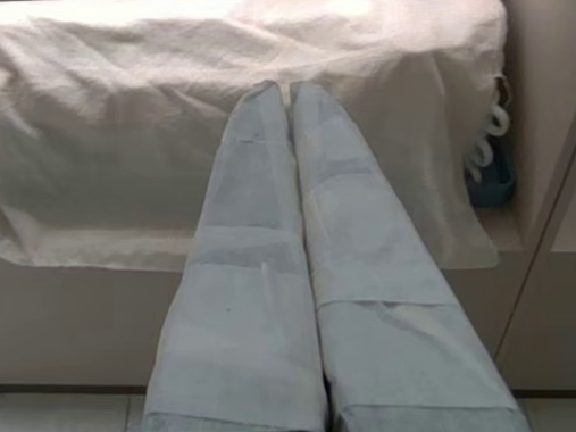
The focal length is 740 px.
Q: How much more remote from the camera is pixel x=544, y=405 than pixel x=506, y=52? In millimetres, please.
A: 314
Q: Say the depth of pixel x=92, y=74. In millimetres, please.
A: 915
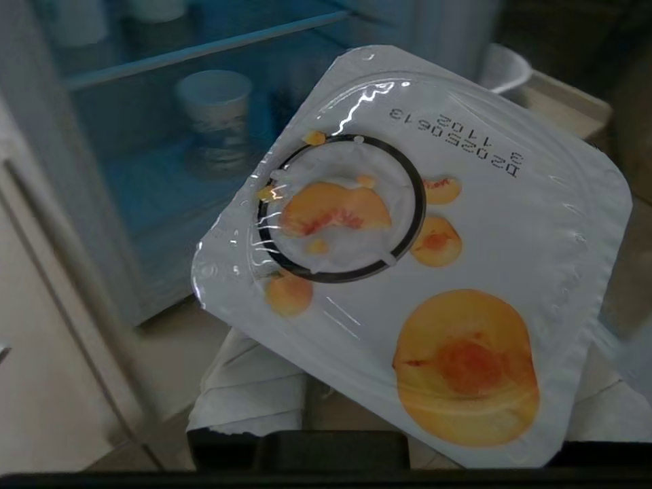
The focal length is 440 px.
Q: Say the depth of pixel x=117, y=34. In millimetres, please.
A: 412
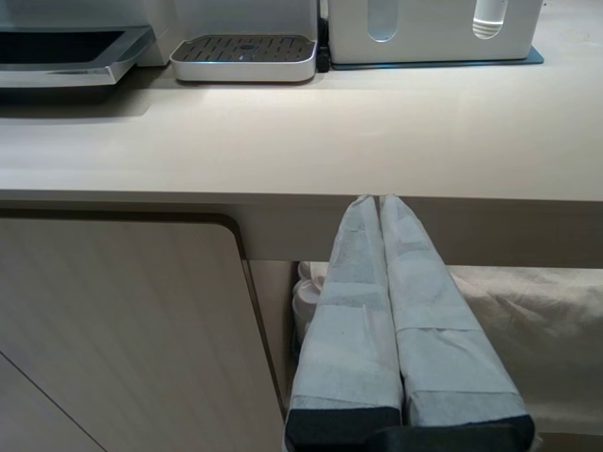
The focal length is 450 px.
Q: Say the depth of pixel x=553, y=165. In millimetres, please.
A: 434
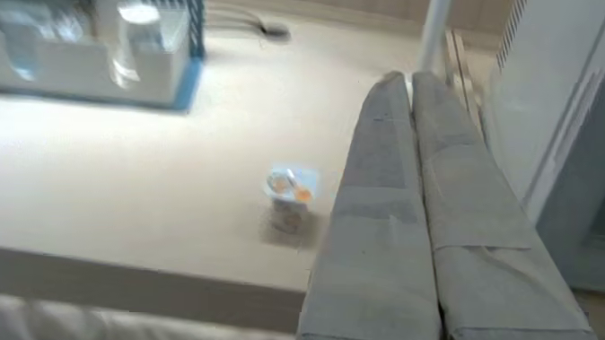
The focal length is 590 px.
Q: Say the depth of pixel x=271, y=321. In millimetres, please.
A: 720
